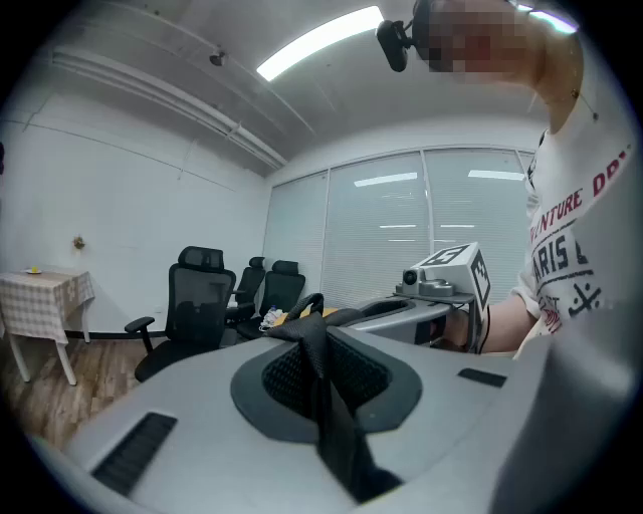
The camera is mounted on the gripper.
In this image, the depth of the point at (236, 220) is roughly 7 ft.
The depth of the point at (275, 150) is 7 ft.
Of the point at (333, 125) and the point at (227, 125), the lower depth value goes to the point at (227, 125).
